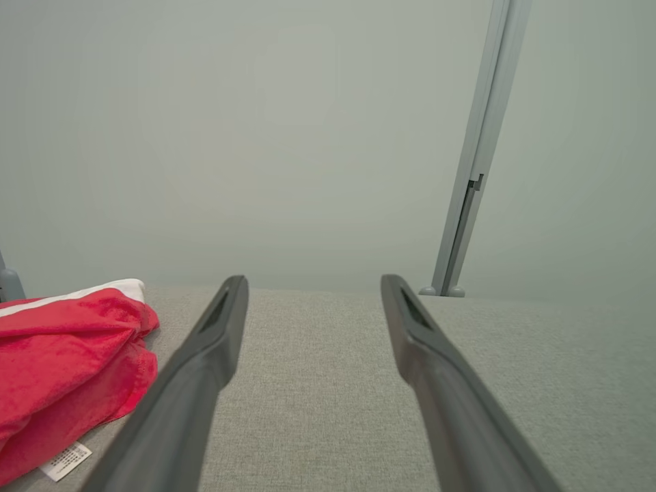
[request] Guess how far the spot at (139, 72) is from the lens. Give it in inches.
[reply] 21.8 in.
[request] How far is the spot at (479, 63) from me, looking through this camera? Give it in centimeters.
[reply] 59.6 cm.
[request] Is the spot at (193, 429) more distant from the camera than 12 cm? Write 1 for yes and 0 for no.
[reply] 0
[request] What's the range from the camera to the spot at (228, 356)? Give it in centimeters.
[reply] 8.5 cm.
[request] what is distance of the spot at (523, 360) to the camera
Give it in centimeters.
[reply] 34.3 cm.
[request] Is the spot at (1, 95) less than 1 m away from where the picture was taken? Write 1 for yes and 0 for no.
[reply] 1
